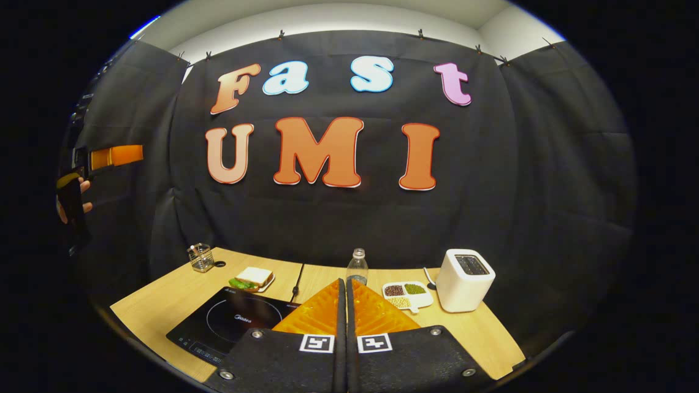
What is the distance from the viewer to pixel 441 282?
0.557 m

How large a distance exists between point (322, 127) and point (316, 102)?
0.491 ft

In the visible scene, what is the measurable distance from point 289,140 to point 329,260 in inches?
25.20

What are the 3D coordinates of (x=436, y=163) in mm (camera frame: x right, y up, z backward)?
(385, 165, -797)

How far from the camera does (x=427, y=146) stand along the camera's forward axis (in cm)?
78.3

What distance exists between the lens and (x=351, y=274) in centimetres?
50.1

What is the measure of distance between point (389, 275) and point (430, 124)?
745 mm

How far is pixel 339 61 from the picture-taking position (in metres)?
0.745

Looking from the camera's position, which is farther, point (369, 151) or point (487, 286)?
point (369, 151)

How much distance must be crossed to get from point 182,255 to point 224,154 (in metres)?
0.753

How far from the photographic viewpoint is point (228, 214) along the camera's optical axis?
2.782ft

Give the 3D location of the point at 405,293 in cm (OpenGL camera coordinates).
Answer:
(19.2, -37.0, -57.0)

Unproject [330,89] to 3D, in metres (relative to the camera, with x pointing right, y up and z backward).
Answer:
(-0.080, 0.550, -0.762)

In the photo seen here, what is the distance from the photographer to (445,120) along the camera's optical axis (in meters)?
0.762

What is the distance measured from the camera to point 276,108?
781mm

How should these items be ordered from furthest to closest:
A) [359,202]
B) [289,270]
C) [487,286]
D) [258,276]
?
[359,202]
[289,270]
[258,276]
[487,286]

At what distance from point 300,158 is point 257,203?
0.309 m

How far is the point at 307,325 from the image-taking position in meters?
0.079

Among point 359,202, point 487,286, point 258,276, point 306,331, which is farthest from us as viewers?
point 359,202

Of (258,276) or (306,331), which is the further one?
(258,276)

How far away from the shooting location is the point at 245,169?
0.814 metres

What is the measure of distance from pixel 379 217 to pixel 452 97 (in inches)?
29.56

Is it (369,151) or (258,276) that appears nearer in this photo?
(258,276)
